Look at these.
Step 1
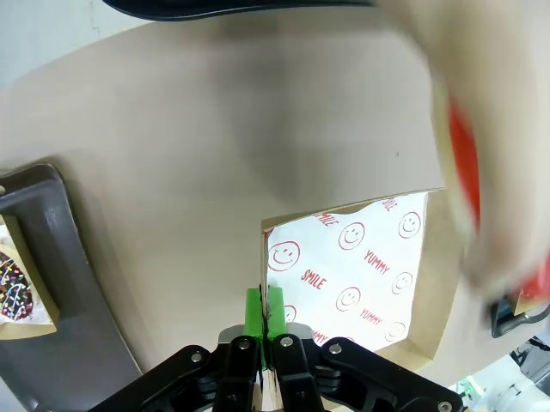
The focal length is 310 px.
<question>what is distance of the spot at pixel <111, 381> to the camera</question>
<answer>Roughly 33.0 cm.</answer>
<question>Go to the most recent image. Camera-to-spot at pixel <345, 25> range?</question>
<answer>Roughly 27.3 cm.</answer>
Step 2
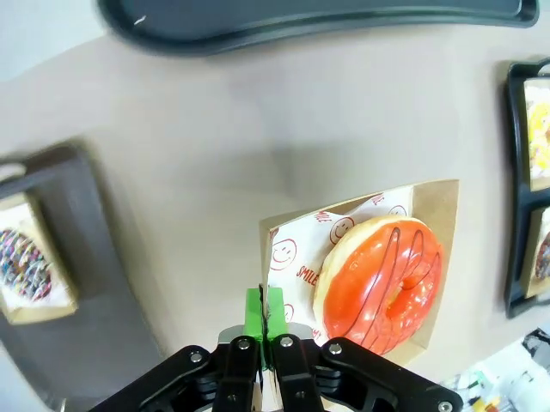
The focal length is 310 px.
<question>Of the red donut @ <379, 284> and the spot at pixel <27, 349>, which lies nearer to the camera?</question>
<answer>The red donut @ <379, 284>.</answer>
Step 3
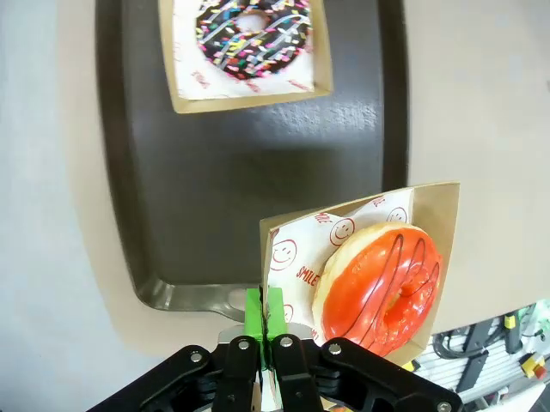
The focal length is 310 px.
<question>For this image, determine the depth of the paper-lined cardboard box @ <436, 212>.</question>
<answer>Roughly 18.1 cm.</answer>
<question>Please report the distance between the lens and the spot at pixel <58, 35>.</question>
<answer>Roughly 24.2 cm.</answer>
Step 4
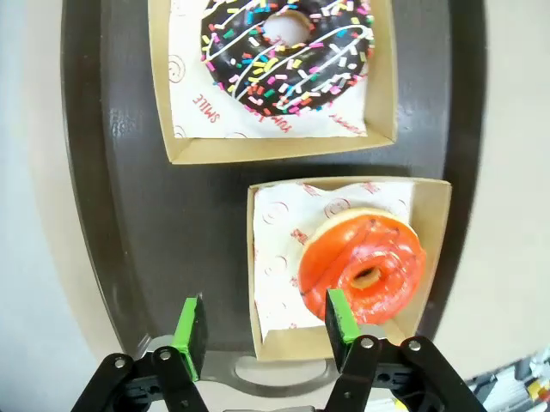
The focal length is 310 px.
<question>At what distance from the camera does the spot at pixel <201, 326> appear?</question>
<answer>Roughly 12.9 cm.</answer>
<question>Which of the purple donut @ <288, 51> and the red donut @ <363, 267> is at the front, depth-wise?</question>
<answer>The purple donut.</answer>
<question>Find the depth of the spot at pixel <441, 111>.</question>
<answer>Roughly 20.3 cm.</answer>
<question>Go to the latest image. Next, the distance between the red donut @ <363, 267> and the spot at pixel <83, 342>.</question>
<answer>Roughly 30.6 cm.</answer>
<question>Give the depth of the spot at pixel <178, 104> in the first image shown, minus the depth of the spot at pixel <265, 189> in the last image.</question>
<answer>7.7 cm.</answer>
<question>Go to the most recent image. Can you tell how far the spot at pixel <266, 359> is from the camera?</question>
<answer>Roughly 23.6 cm.</answer>
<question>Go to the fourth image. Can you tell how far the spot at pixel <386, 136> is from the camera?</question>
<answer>Roughly 17.6 cm.</answer>
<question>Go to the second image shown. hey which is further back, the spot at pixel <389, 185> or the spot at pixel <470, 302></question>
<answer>The spot at pixel <470, 302>.</answer>
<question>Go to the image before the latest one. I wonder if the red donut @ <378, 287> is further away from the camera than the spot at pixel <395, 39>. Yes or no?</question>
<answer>No.</answer>
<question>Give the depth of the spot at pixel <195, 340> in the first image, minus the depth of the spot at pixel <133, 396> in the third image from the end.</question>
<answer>25.9 cm.</answer>
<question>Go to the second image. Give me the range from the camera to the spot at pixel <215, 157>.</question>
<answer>Roughly 30.2 cm.</answer>
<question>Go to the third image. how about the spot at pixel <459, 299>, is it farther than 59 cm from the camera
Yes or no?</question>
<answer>No.</answer>
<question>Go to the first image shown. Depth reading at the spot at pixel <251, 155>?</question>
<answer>Roughly 29.4 cm.</answer>
